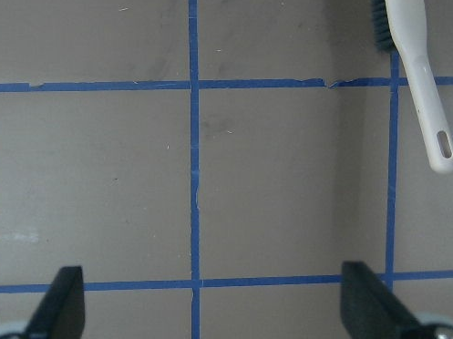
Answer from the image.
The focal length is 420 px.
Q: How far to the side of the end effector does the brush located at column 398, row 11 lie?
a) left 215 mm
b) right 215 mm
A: b) right 215 mm
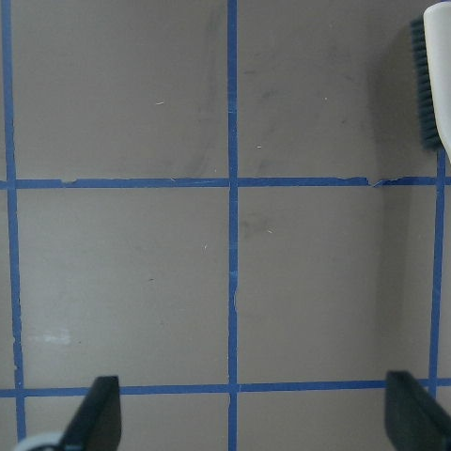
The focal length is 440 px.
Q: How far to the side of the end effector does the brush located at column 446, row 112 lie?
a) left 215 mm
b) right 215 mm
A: b) right 215 mm
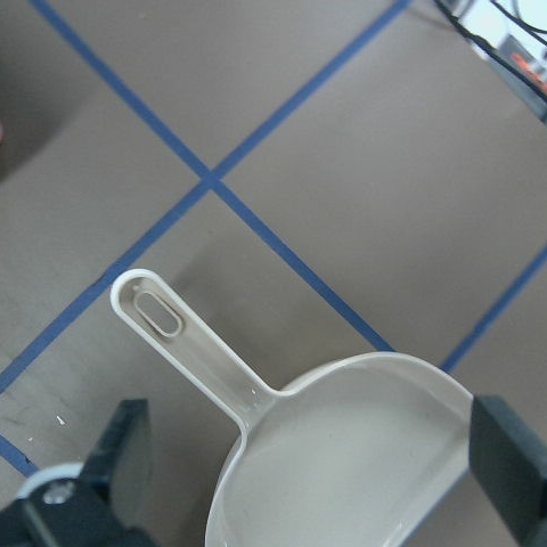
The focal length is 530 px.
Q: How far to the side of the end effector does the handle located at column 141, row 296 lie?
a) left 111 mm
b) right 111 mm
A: a) left 111 mm
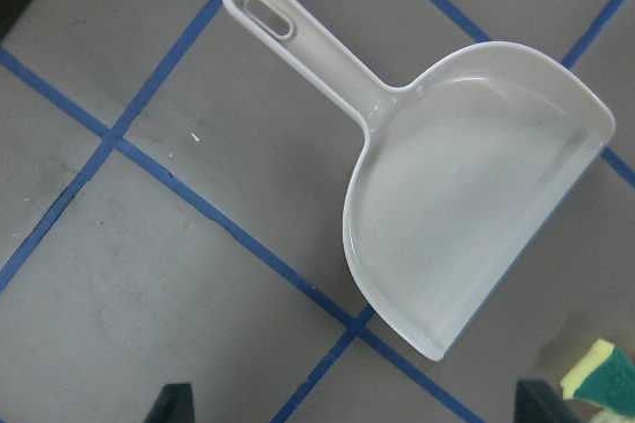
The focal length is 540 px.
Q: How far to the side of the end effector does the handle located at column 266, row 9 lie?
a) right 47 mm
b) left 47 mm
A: b) left 47 mm
